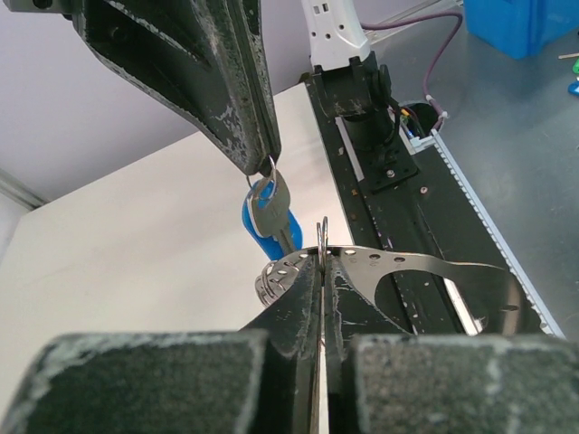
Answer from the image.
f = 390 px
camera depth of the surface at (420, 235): 45.6 cm
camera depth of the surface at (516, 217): 41.5 cm
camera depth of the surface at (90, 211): 81.8 cm
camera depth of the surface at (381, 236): 48.1 cm
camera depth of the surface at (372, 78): 46.4 cm
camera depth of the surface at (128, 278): 64.9 cm
